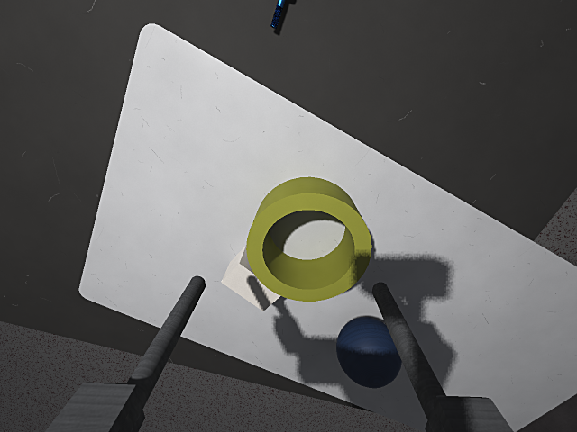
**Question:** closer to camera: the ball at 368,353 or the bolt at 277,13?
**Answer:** bolt

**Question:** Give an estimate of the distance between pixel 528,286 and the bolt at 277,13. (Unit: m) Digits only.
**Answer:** 0.354

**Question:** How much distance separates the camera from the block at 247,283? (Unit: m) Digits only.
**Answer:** 0.243

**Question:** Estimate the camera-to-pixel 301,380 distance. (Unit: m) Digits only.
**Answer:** 0.346

